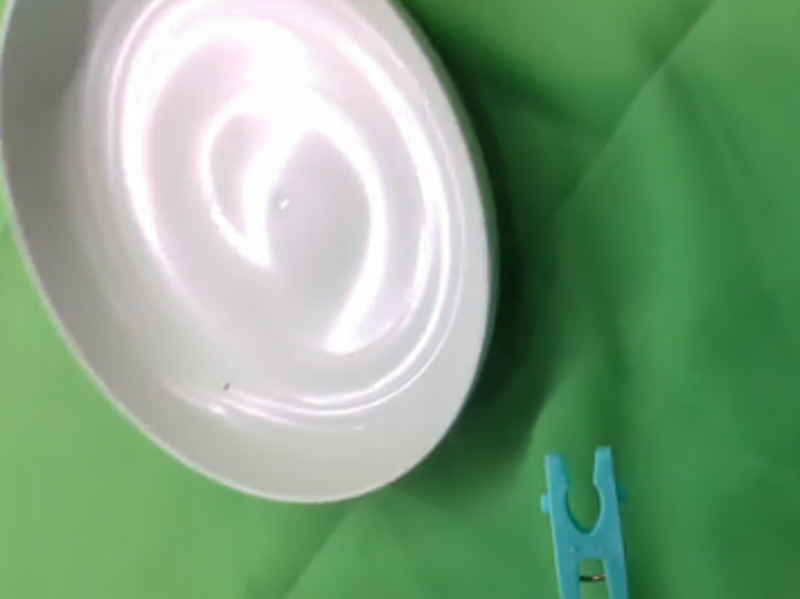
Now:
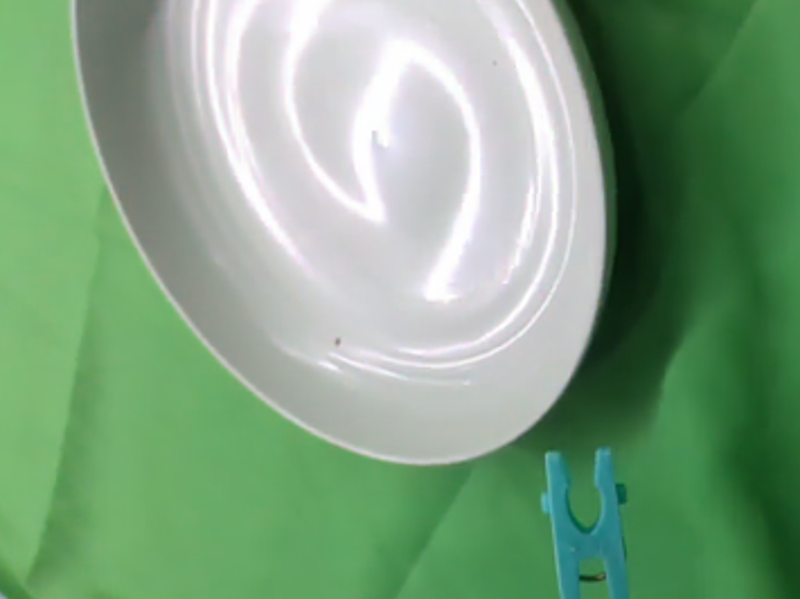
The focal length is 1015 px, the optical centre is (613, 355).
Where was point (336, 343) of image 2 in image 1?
[226, 388]
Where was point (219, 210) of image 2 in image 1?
[121, 256]
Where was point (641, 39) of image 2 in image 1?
[527, 139]
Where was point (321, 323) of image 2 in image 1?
[212, 366]
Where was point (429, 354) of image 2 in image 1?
[316, 400]
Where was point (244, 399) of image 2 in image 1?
[125, 436]
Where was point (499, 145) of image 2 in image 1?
[396, 217]
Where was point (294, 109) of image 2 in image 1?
[204, 169]
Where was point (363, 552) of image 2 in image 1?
[234, 588]
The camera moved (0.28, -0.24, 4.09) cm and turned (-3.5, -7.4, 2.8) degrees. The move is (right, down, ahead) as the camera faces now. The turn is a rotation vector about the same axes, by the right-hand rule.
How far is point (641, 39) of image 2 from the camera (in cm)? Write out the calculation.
Same point in image 1: (527, 139)
Lens distortion: small
Corrected for the turn = (527, 139) rotated by (3.5, 7.4, -2.8) degrees = (646, 75)
Parallax in y = 75 - 39 = 36 px
Pixels from centre = 75 - 355 = -280 px
Depth = (focal length · move down - pixels from centre · move ahead) / parallax = (1015 · (-0.24) - (-280) · 4.09) / 36 = (-243.6 - (-1145.2)) / 36 = 901.6 / 36 = 25.0 cm
